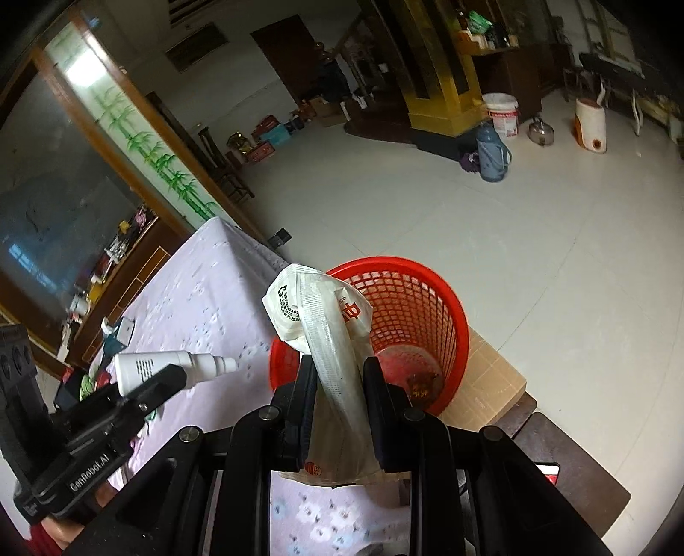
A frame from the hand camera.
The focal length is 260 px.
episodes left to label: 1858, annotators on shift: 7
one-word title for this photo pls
Gripper

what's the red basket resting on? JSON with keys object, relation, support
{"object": "red basket", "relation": "on", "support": "cardboard box"}

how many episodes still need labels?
1858 episodes

Guess how far the point at pixel (318, 308) is from the lens.
11 centimeters

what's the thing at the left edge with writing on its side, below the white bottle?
a black GenRobot.AI gripper

